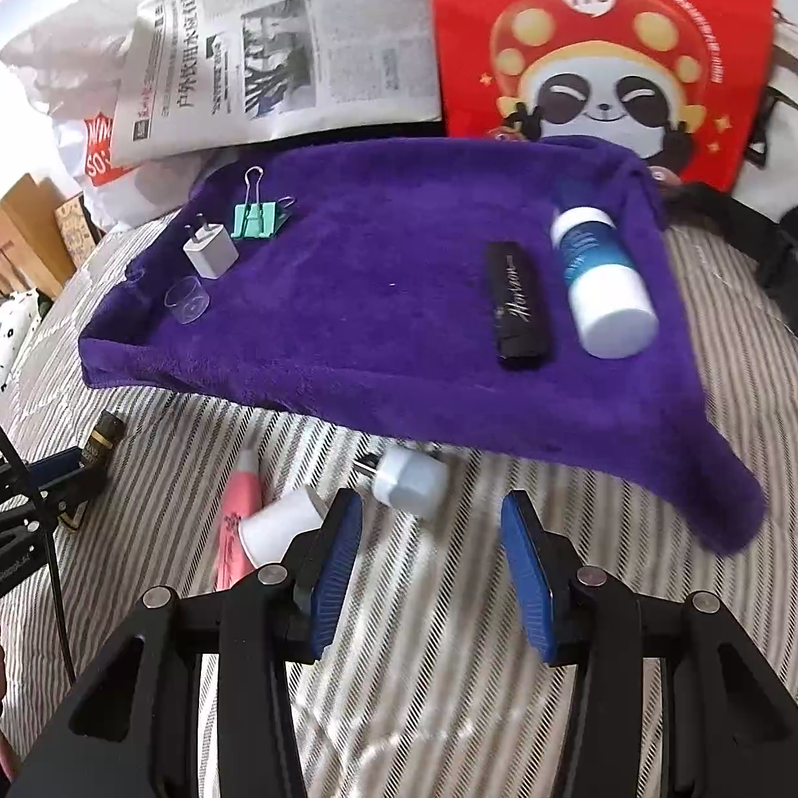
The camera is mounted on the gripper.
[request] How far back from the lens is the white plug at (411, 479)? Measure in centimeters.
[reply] 13.5 centimeters
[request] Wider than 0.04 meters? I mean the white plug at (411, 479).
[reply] no
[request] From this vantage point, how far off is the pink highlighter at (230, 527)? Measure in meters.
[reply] 0.141 meters
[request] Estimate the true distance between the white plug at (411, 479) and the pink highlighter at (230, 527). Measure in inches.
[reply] 3.1 inches
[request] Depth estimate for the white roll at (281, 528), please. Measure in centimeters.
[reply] 12.3 centimeters
